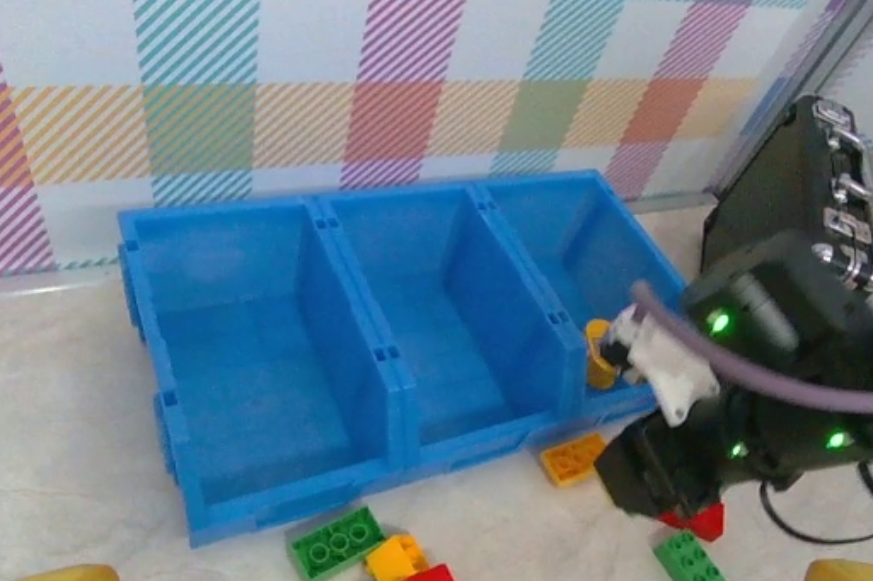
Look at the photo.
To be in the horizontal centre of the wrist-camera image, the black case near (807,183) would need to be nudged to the left.
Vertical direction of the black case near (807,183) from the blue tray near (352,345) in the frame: up
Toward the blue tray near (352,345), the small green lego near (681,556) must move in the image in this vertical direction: up.
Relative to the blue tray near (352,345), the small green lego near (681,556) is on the right in the image.
